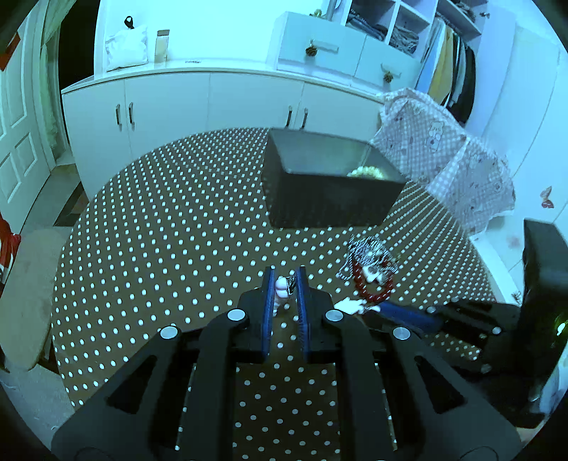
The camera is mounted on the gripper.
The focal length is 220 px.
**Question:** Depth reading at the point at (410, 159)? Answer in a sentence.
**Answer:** The point at (410, 159) has a depth from the camera of 80.8 cm.

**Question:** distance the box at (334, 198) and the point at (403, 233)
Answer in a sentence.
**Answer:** The point at (403, 233) lies at a distance from the box at (334, 198) of about 12.4 cm.

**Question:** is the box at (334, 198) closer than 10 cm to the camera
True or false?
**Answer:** False

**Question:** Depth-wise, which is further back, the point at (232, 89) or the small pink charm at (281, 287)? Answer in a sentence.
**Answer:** Of the point at (232, 89) and the small pink charm at (281, 287), the more distant from the viewpoint is the point at (232, 89).

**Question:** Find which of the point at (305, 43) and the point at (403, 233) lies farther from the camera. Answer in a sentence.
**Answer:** Of the point at (305, 43) and the point at (403, 233), the one sitting further away is the point at (305, 43).

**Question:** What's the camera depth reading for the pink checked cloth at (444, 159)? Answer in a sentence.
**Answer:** In camera coordinates, the pink checked cloth at (444, 159) has a depth of 63.1 cm.

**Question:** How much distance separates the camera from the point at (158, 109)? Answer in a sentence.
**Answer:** In this image, the depth of the point at (158, 109) is roughly 70.1 cm.

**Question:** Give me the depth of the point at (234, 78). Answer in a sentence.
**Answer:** The estimated depth of the point at (234, 78) from the camera is 69.5 cm.

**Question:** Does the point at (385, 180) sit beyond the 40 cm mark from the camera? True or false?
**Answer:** False

